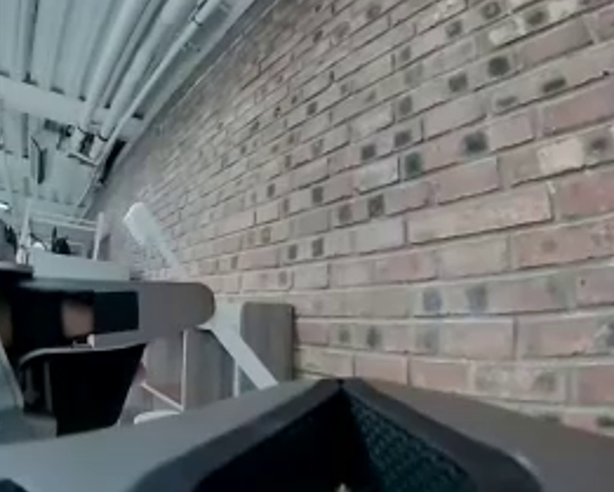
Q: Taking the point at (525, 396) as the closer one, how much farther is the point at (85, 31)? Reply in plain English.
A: About 143.8 centimetres.
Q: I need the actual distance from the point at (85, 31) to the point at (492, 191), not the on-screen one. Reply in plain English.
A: They're about 249.8 centimetres apart.
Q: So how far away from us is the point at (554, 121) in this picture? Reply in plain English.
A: Somewhere near 40.4 centimetres.
